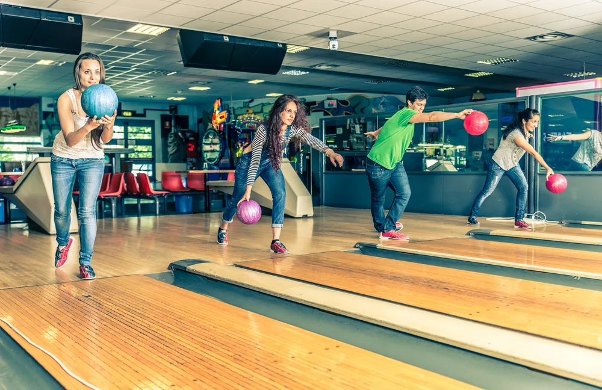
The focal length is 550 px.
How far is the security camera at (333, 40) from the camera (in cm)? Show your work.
Endpoints: (333, 30), (333, 50)
True span ≈ 34.8 cm
Span in pixels = 50 - 30 = 20 px
Depth = focal length · true span / span in pixels = 550 · 34.8 / 20 = 957.0 cm
